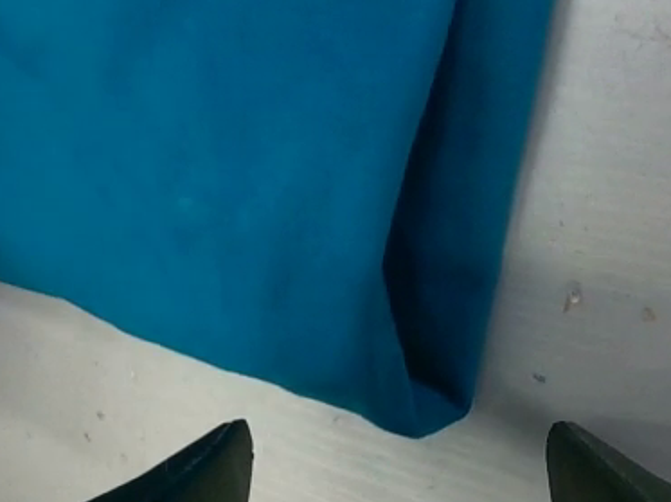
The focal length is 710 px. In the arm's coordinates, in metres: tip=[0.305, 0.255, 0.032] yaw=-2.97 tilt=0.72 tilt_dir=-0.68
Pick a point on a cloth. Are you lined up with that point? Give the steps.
Cloth: at (232, 130)
Spot straight below the gripper: (409, 428)
Error right in the image ~ -0.037 m
Error up in the image ~ 0.062 m
Image right, in the arm's axes = (cos(yaw), sin(yaw)) = (cos(-2.97), sin(-2.97)) = (-0.985, -0.171)
Image up, in the arm's axes = (-sin(yaw), cos(yaw)) = (0.171, -0.985)
Move = error right * image right + error up * image up = -0.037 * (-0.985, -0.171) + 0.062 * (0.171, -0.985) = (0.047, -0.055) m
Goal = tip + move = (0.305, 0.255) + (0.047, -0.055) = (0.352, 0.200) m
Length of the move = sqrt(0.047**2 + (-0.055)**2) = 0.072 m
Lined up (within 0.02 m)? 0.072 >= 0.02, so no
